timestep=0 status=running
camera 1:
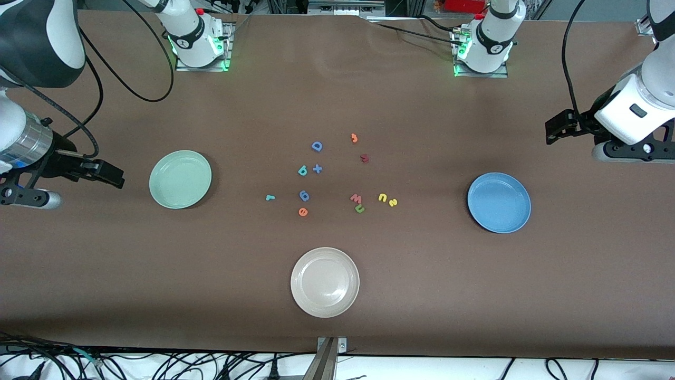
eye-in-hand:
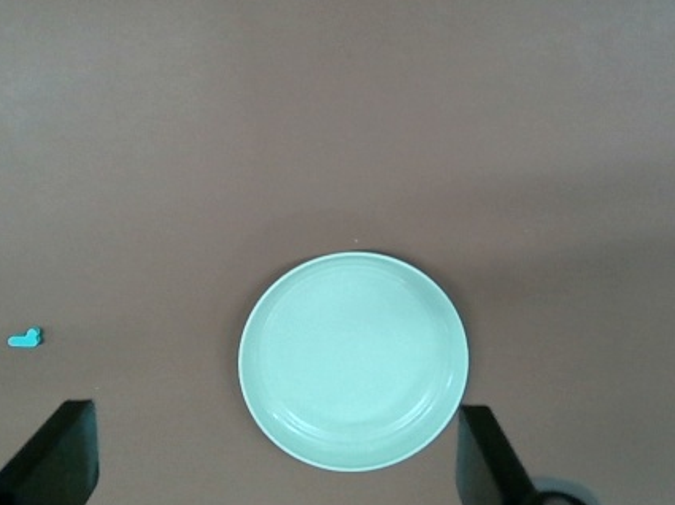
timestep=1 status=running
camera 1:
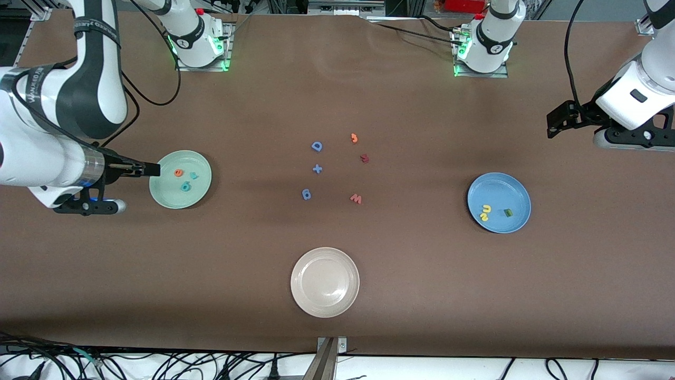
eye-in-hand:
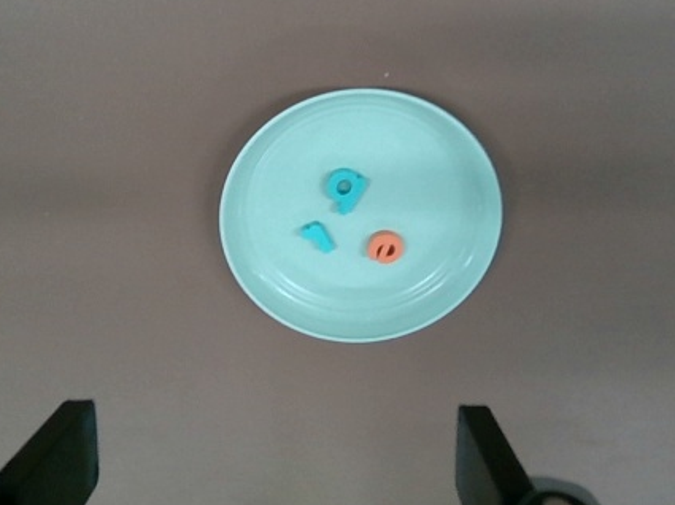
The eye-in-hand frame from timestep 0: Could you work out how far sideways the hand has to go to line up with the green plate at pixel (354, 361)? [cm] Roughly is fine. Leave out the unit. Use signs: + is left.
-4
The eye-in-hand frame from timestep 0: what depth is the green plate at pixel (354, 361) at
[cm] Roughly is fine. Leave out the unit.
55
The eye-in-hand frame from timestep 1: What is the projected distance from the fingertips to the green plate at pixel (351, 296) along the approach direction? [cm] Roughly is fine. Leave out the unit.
31
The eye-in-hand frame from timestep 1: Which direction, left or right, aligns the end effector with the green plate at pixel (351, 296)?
right
